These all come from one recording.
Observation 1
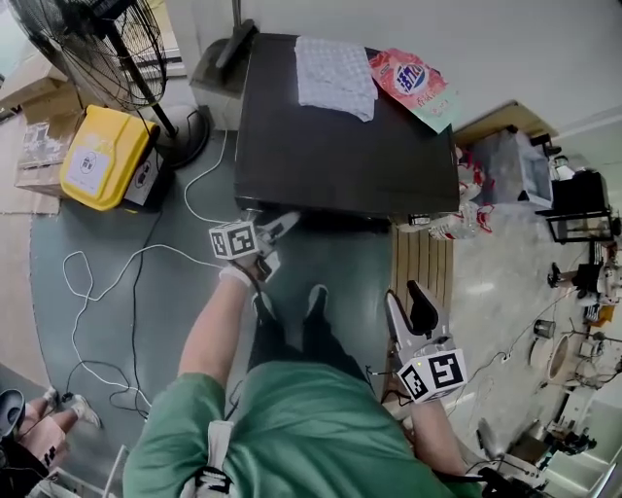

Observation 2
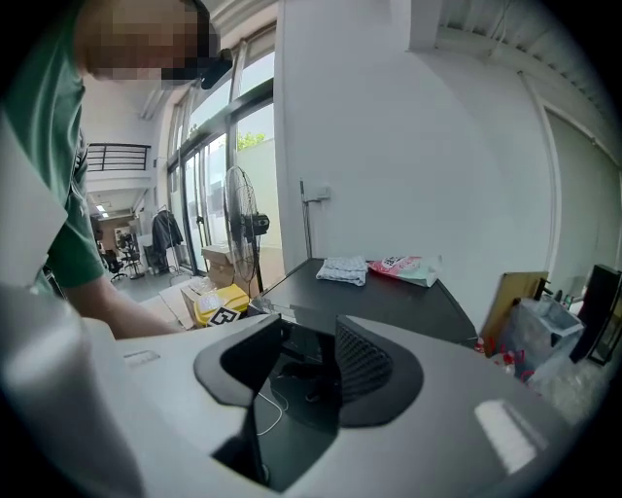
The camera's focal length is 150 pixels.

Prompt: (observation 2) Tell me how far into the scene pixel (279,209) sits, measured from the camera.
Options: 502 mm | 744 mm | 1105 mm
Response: 1105 mm

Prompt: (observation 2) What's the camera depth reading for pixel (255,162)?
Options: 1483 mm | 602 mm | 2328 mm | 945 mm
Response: 1483 mm

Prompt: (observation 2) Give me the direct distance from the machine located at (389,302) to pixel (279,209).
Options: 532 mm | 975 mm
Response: 975 mm

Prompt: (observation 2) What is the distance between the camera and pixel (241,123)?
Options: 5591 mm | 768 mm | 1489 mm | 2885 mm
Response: 1489 mm

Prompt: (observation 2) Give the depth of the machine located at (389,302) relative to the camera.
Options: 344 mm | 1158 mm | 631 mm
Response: 344 mm

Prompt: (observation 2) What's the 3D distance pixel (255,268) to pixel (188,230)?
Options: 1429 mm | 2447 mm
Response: 2447 mm

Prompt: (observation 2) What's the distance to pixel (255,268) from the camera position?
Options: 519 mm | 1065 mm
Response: 1065 mm

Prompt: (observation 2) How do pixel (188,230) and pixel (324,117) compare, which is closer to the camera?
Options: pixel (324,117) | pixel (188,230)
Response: pixel (324,117)

